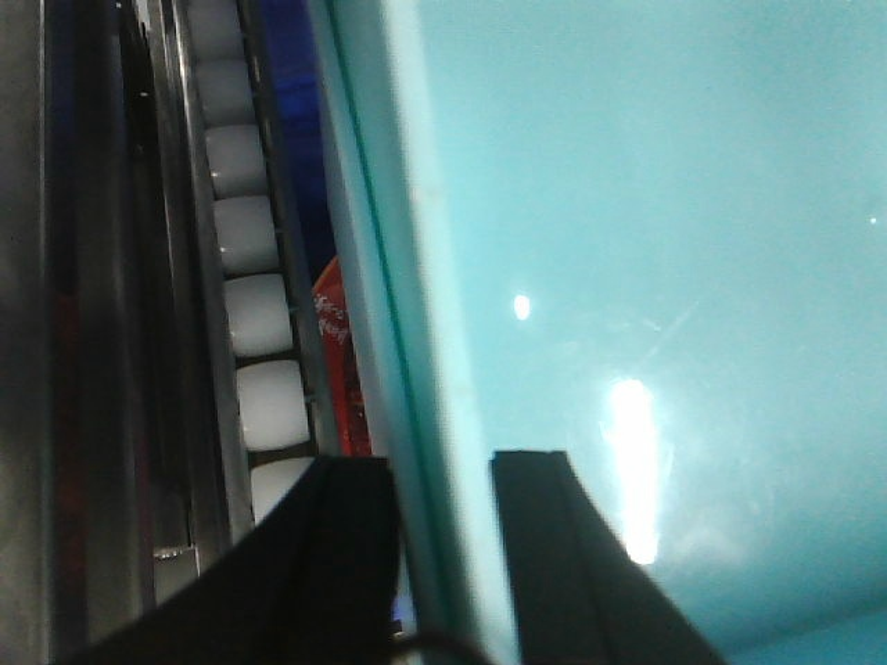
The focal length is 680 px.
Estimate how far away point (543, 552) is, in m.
0.082
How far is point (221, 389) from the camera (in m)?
0.251
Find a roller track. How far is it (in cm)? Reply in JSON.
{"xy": [250, 291], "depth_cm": 26.6}
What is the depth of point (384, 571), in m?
0.082
